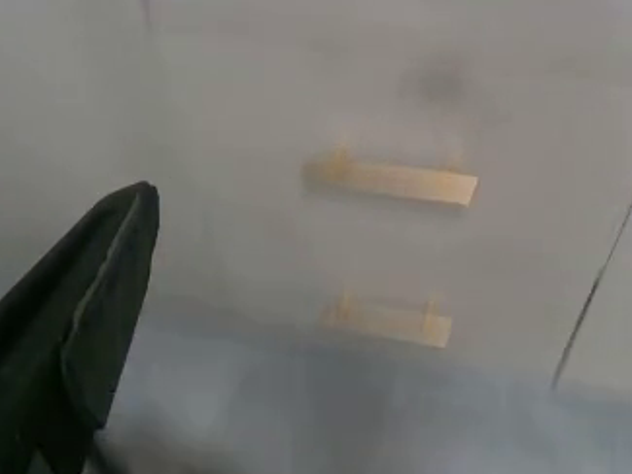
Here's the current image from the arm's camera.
- Estimate the camera's range to pixel (x=244, y=80). Reply in plain English.
- Pixel (x=244, y=80) appears at a camera distance of 541 millimetres.
- Estimate the camera's range to pixel (x=170, y=4). Reply in plain English.
- Pixel (x=170, y=4) appears at a camera distance of 498 millimetres.
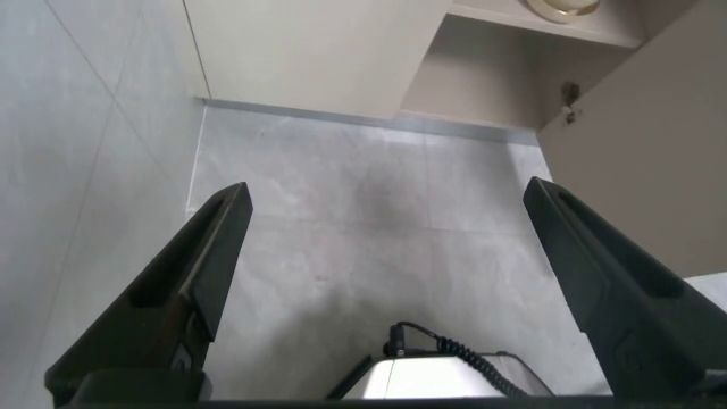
- Estimate the camera's range to pixel (x=478, y=92). Reply in plain English.
- Pixel (x=478, y=92) appears at a camera distance of 888 millimetres.
- Estimate the camera's range to pixel (x=124, y=220). Reply in plain English.
- Pixel (x=124, y=220) appears at a camera distance of 500 millimetres.
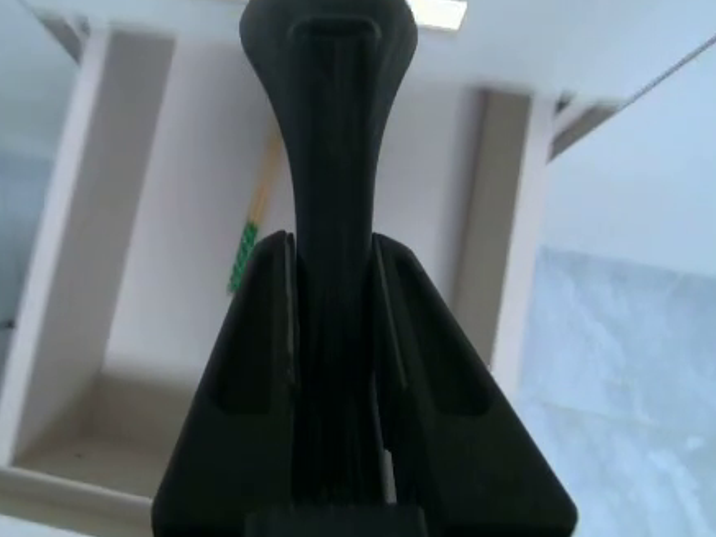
- Estimate the camera's range to pixel (x=105, y=257). Reply in plain English.
- Pixel (x=105, y=257) appears at a camera distance of 456 millimetres.
- Estimate the camera's range to pixel (x=569, y=223). Reply in plain English.
- Pixel (x=569, y=223) appears at a camera distance of 711 millimetres.
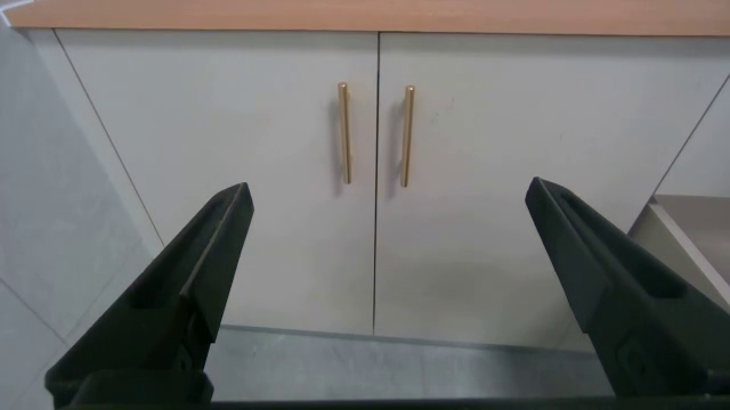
- Estimate the camera's range to pixel (x=642, y=70). Reply in plain English.
- Pixel (x=642, y=70) appears at a camera distance of 414 millimetres.
- Estimate the camera's range to pixel (x=337, y=178). Reply in plain English.
- Pixel (x=337, y=178) appears at a camera distance of 549 millimetres.
